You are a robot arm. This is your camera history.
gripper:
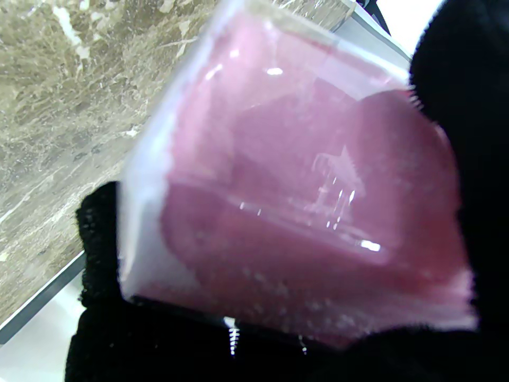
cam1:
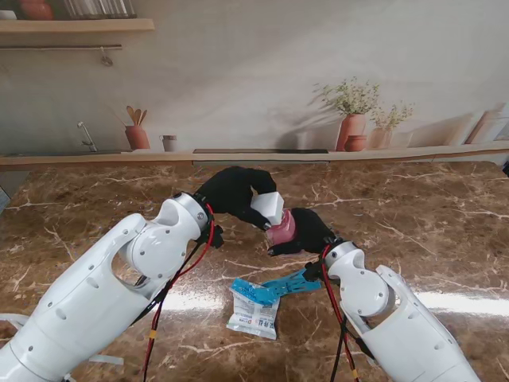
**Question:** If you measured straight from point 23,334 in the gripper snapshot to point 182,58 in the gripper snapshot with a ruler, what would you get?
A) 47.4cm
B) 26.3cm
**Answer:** A)

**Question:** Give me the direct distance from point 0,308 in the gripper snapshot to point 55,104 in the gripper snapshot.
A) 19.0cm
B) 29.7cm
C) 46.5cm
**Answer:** B)

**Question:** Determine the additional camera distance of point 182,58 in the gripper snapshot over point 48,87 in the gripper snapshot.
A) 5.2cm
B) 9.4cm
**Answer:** B)

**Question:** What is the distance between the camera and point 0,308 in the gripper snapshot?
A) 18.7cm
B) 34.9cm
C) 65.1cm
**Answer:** B)

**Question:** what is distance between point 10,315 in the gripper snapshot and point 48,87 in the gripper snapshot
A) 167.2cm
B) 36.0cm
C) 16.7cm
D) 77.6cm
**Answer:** B)

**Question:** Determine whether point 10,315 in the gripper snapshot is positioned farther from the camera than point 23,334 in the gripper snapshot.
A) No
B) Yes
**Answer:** A)

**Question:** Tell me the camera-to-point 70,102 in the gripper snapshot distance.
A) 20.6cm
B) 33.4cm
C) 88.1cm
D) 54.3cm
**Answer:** A)

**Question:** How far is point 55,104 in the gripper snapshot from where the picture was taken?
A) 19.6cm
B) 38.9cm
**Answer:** A)

